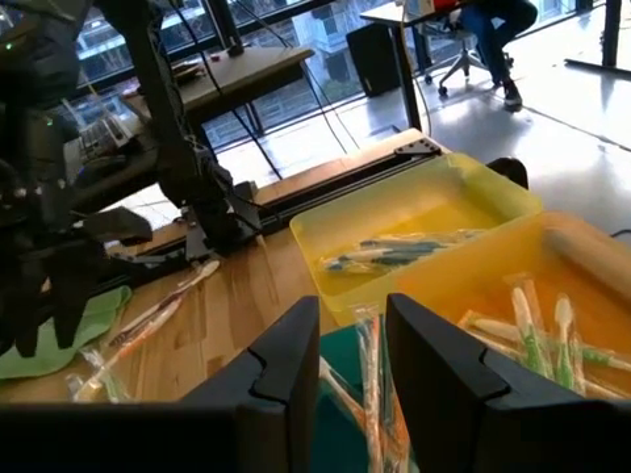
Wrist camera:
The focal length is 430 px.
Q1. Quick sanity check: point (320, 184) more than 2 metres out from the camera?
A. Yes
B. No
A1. B

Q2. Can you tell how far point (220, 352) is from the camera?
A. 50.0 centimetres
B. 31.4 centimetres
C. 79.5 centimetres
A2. A

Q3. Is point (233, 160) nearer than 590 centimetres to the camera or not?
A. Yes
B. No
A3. A

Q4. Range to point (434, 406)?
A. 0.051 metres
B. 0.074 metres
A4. B

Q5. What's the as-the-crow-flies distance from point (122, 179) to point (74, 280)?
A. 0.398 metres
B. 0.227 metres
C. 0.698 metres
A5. C

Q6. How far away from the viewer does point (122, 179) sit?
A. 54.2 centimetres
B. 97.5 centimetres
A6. B

